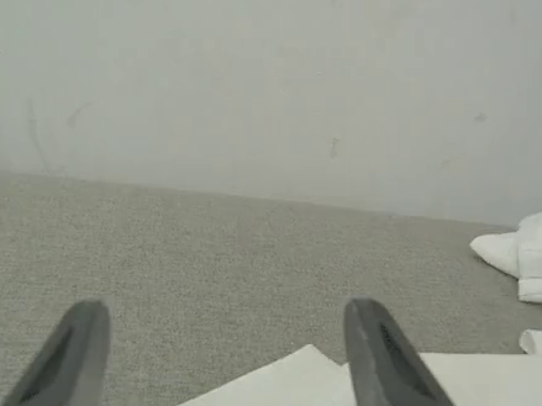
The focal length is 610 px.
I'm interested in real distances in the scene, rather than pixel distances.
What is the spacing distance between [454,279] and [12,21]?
0.383m

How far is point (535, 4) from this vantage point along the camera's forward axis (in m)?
0.515

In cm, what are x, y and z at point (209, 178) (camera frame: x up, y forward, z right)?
(2.2, 56.5, -5.7)

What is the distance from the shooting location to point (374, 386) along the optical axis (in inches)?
3.42

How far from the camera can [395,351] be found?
9.2cm

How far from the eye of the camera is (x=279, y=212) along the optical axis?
39.9cm

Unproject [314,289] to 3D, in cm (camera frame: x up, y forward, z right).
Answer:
(-4.5, 31.3, 2.2)

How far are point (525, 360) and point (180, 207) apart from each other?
0.694 ft

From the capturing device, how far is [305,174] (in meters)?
0.573

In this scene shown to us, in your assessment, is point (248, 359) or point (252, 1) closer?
point (248, 359)

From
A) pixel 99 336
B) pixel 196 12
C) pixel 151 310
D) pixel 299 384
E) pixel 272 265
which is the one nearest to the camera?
pixel 99 336

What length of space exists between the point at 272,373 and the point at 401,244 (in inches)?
6.81

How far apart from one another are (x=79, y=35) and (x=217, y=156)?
6.06 inches

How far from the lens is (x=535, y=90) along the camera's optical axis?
0.554m

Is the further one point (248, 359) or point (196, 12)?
point (196, 12)

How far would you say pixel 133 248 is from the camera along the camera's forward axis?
0.321 meters

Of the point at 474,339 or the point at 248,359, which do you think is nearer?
the point at 248,359

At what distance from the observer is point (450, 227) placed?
429 millimetres

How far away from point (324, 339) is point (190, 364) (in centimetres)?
6.2

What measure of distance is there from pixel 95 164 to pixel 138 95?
7.8cm

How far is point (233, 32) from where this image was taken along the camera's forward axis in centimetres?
50.2

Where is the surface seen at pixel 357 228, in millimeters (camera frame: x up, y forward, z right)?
(-18, 397, 55)

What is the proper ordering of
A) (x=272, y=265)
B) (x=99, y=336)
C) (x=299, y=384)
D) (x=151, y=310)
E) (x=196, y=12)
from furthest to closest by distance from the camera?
(x=196, y=12)
(x=272, y=265)
(x=151, y=310)
(x=299, y=384)
(x=99, y=336)
